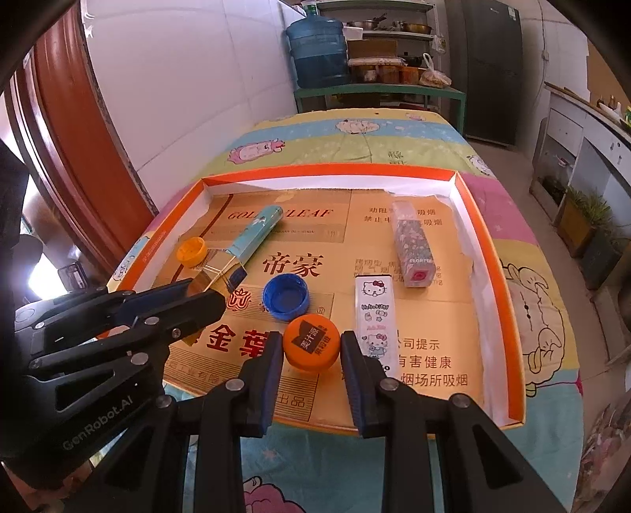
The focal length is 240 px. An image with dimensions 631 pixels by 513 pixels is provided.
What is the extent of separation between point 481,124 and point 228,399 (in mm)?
2386

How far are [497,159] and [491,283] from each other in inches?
77.90

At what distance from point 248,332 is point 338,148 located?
1.007 feet

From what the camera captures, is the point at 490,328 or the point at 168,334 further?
the point at 490,328

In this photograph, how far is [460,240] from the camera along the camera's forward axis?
179mm

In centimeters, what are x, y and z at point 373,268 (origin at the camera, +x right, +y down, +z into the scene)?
(4.5, -0.5, 17.6)

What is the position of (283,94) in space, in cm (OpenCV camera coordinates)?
(-12.2, -74.1, 78.1)

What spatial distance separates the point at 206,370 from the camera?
0.145m

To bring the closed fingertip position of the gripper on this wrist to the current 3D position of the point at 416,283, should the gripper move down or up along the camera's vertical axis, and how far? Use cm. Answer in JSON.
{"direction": "up", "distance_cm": 3.1}

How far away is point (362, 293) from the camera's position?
15.0 cm

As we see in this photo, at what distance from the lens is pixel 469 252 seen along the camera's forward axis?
167mm

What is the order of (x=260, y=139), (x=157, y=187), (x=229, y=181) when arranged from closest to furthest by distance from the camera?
1. (x=229, y=181)
2. (x=157, y=187)
3. (x=260, y=139)

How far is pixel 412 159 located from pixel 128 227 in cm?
41.8

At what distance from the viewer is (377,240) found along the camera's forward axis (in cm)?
19.4

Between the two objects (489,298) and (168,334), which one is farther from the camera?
(489,298)

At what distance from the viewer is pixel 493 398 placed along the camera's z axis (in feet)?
0.323

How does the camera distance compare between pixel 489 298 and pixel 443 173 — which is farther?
pixel 443 173

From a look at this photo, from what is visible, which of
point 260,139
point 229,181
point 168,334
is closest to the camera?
point 168,334

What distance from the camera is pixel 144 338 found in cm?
7.7

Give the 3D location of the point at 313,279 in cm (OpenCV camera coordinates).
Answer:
(0.0, 0.3, 17.7)

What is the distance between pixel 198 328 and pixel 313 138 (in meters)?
0.391

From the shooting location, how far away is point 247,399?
0.074 m

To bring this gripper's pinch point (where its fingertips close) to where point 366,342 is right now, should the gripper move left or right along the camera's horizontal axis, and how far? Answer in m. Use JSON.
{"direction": "right", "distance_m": 0.029}

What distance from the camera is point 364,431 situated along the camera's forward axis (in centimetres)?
6.5

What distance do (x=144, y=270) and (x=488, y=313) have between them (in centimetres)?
29.4

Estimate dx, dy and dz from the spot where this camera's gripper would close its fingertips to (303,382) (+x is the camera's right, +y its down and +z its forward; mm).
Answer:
(-7, 26, 4)

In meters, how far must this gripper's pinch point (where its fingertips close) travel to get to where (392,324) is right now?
0.046
